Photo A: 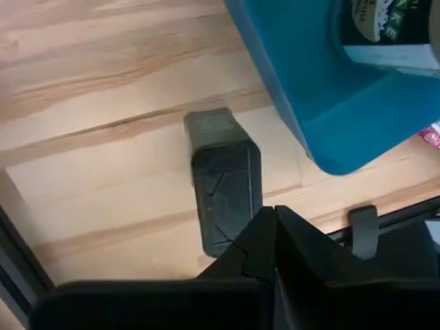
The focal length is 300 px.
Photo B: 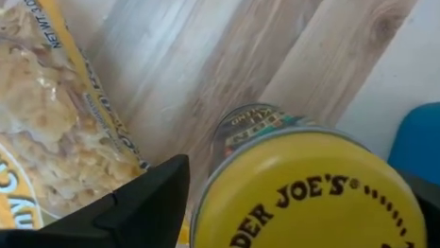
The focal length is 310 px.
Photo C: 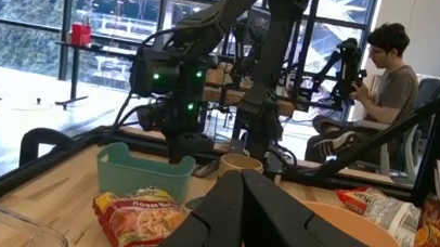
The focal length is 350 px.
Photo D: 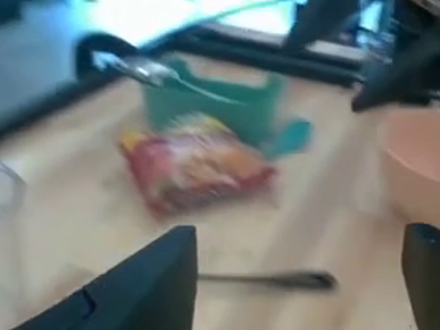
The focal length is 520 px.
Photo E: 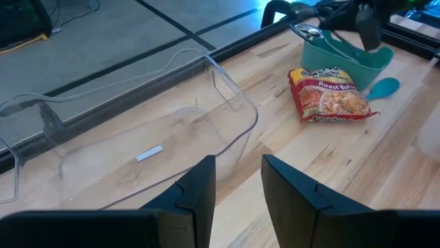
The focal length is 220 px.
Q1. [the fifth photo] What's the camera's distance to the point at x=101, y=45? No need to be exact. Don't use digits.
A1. Two hundred sixteen centimetres

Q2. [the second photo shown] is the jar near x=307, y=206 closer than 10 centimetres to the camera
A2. Yes

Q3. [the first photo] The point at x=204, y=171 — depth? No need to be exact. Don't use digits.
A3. Thirteen centimetres

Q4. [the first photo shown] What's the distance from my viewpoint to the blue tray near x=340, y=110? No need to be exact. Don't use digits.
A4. Twenty-one centimetres

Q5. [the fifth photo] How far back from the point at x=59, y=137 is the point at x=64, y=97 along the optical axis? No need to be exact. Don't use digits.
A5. One hundred thirty-six centimetres

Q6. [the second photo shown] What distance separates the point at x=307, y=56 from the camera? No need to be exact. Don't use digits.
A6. Sixteen centimetres

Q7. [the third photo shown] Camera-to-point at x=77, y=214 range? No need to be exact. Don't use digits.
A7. Forty-nine centimetres

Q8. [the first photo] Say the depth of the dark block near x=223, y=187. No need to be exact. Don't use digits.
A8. Thirteen centimetres

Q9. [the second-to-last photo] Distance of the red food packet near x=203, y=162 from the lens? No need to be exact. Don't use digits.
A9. Forty-six centimetres

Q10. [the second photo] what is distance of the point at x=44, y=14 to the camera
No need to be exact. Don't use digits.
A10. Thirteen centimetres

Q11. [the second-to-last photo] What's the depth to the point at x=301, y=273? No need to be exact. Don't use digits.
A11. Thirty-nine centimetres

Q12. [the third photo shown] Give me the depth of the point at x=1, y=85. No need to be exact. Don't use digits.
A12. Four hundred forty-six centimetres

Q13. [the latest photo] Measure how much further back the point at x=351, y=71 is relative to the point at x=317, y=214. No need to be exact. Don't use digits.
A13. Thirty-four centimetres

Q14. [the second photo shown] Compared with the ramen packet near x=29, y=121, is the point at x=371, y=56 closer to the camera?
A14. No

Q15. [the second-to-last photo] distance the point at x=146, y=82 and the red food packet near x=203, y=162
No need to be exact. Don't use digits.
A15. Sixteen centimetres

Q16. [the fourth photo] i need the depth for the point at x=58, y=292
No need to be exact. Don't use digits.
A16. Thirty-eight centimetres

